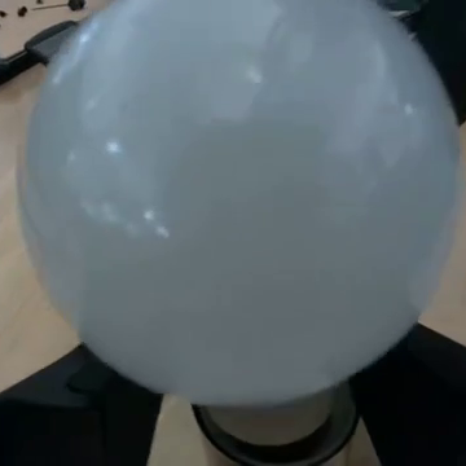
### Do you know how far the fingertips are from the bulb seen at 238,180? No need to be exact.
~6 cm

